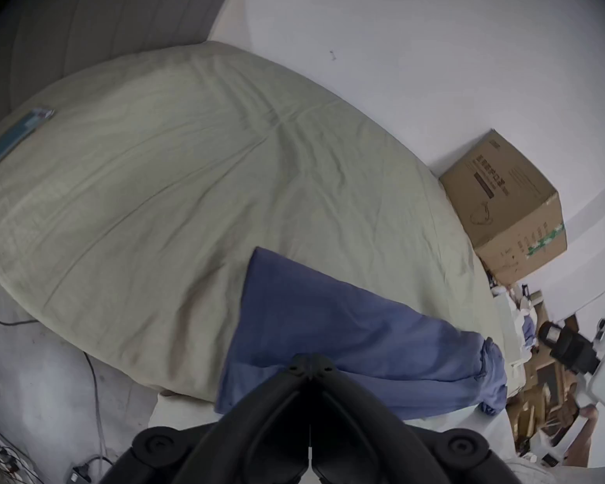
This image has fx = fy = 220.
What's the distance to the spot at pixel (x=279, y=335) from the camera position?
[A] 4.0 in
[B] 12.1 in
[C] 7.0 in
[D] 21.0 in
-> [C] 7.0 in
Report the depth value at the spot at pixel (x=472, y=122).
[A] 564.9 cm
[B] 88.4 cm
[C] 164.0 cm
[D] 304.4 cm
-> [B] 88.4 cm
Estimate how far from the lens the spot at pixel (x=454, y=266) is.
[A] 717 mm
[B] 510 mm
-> [B] 510 mm
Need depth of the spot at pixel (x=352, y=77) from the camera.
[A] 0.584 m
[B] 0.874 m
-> [B] 0.874 m
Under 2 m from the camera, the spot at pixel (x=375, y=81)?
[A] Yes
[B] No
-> [A] Yes
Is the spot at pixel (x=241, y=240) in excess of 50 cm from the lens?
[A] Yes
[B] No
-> [B] No
